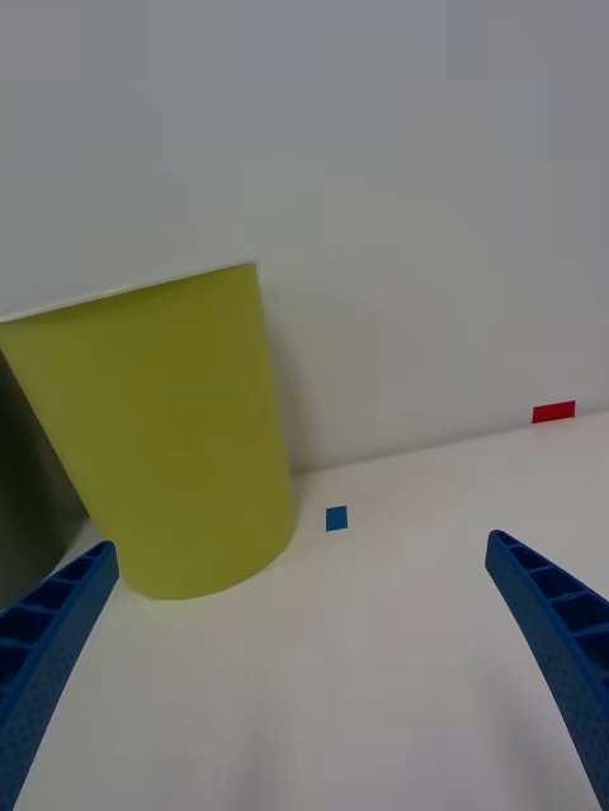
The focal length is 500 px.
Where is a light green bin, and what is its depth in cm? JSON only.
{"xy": [165, 437], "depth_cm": 32.7}
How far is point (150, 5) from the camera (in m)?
0.39
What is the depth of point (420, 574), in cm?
34.5
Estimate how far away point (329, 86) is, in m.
0.41
